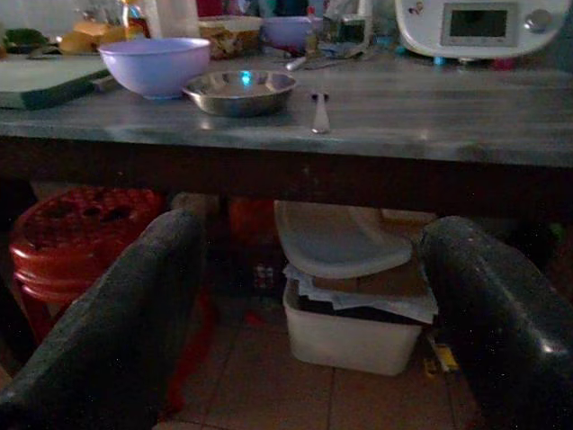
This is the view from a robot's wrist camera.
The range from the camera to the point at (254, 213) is 39.7 inches.
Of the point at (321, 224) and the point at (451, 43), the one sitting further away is the point at (321, 224).
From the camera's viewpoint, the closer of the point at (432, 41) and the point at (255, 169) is the point at (255, 169).
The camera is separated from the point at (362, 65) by 26.6 inches.
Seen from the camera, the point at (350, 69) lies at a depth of 25.5 inches.
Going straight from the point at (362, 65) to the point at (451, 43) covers 6.2 inches.
